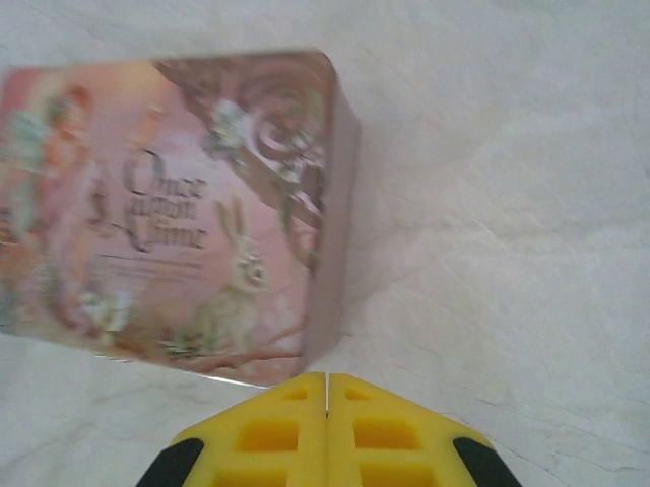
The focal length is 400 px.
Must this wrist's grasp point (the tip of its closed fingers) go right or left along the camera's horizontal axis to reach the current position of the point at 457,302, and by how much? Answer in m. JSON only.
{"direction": "right", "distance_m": 0.087}

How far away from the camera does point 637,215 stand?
233 millimetres

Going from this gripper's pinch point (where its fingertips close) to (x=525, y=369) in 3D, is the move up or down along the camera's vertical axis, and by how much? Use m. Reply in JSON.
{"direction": "down", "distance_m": 0.042}

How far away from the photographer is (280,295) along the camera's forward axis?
203 millimetres

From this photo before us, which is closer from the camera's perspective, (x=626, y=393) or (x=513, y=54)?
(x=626, y=393)

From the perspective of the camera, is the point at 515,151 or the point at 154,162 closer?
the point at 154,162

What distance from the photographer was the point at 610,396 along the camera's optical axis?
0.23 m

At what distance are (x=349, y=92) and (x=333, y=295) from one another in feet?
0.49

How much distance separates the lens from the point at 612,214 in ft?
0.78

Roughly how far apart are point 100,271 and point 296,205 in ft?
0.43

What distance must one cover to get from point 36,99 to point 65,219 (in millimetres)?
87

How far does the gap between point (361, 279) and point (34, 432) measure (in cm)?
32.7

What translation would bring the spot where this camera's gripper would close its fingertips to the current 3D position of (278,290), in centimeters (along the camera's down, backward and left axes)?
(-1.2, -11.0, 2.3)

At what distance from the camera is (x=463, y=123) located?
0.869 feet

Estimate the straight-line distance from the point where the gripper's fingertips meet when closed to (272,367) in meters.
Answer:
0.11

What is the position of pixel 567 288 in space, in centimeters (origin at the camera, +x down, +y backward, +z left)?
(2.7, -24.0, -15.0)

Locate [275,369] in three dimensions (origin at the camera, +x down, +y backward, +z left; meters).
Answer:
(0.063, -0.200, 0.022)

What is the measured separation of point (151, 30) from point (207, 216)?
0.760ft

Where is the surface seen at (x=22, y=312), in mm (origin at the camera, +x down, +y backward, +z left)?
(43, -252, 190)

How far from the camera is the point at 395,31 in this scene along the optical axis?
28.3 cm

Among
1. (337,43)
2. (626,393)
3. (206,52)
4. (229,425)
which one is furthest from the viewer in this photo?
(206,52)

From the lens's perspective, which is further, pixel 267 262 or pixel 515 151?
pixel 515 151

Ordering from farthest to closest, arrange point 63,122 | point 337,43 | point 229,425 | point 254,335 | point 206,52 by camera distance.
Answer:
point 206,52 > point 337,43 > point 63,122 > point 254,335 > point 229,425

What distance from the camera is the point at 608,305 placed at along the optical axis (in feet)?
0.77

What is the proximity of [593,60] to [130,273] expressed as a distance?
310 mm

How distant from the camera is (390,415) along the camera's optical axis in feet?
0.23

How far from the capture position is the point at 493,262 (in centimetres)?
25.3
